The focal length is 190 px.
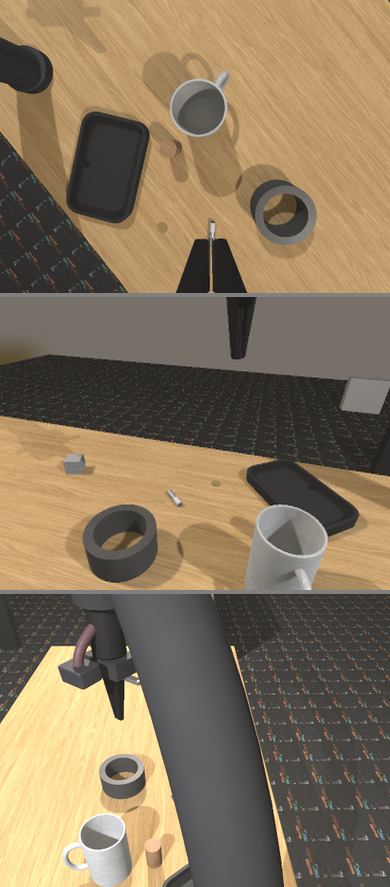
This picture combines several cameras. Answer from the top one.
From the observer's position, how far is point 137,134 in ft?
1.28

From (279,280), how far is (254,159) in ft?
0.82

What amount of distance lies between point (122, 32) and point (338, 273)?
24.87 inches

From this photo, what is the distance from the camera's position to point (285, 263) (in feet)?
1.22

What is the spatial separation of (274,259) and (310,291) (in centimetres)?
9.5

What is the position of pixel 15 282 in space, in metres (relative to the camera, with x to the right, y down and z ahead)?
(-1.155, 0.876, 1.311)

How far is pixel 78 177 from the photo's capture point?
1.328 ft

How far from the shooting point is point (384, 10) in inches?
13.19

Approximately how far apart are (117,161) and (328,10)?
0.49 m

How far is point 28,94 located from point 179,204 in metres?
0.38

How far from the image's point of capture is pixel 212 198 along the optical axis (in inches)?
15.08

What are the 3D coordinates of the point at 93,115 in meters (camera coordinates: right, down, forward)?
(-0.197, -0.059, 0.389)

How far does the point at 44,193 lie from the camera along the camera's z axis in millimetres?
1264

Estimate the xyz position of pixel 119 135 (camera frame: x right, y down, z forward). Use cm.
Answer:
(-15.1, -2.2, 39.5)

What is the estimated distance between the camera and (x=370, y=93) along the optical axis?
13.52 inches

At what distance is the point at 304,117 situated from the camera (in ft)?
1.17

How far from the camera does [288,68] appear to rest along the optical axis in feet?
1.17
